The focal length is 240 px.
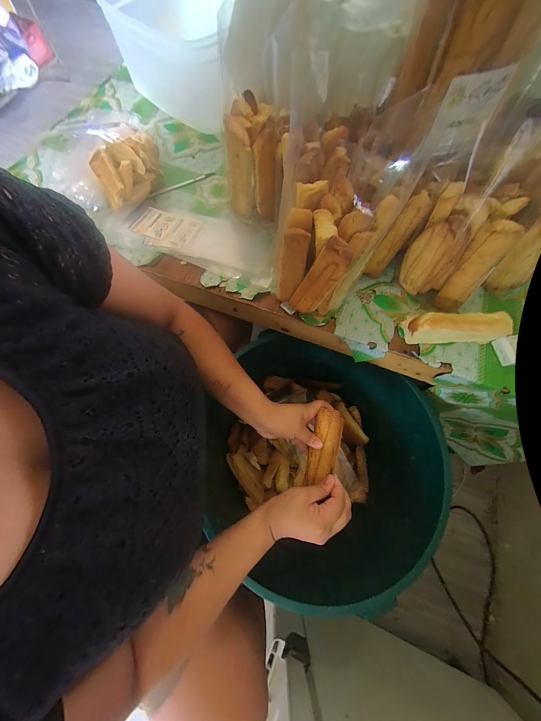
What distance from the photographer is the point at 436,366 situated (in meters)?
0.377

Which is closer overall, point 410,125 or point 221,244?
point 410,125

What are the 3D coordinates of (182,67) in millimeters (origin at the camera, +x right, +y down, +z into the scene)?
(-162, -544, 451)

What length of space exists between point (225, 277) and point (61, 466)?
0.356 metres

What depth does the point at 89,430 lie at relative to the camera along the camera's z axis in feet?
0.501

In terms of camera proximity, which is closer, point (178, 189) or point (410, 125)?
point (410, 125)

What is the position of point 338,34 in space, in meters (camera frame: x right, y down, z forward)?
(0.084, -0.398, 0.298)

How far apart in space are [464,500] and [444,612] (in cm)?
33.2

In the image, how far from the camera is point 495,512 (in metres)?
0.826

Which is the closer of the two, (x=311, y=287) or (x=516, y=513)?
(x=311, y=287)

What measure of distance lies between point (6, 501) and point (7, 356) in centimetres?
7.7

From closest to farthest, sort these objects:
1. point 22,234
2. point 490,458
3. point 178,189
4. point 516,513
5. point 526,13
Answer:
point 22,234 < point 526,13 < point 178,189 < point 490,458 < point 516,513

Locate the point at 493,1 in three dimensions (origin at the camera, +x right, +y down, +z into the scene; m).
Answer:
(0.190, -0.306, 0.207)

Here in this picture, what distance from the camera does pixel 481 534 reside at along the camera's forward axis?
0.822m

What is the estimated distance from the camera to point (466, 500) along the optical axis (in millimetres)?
848

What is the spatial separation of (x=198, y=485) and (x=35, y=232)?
0.228 metres

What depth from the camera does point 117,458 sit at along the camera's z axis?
16.1 centimetres

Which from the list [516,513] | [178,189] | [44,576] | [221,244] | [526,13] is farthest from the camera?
[516,513]

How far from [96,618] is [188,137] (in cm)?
79.9

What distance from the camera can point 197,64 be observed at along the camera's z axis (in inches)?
17.10

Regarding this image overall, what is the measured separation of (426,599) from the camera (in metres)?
0.753

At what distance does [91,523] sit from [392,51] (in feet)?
1.761

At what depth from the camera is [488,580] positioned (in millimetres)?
759
